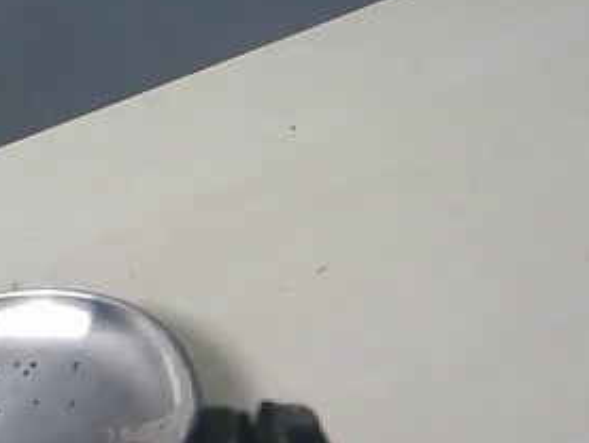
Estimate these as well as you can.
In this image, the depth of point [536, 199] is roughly four hundred eighty-three millimetres.
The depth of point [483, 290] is four hundred forty-one millimetres.
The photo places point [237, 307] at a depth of four hundred seventy-nine millimetres.
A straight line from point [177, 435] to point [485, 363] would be one hundred twenty-two millimetres long.
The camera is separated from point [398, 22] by six hundred eighty-five millimetres.
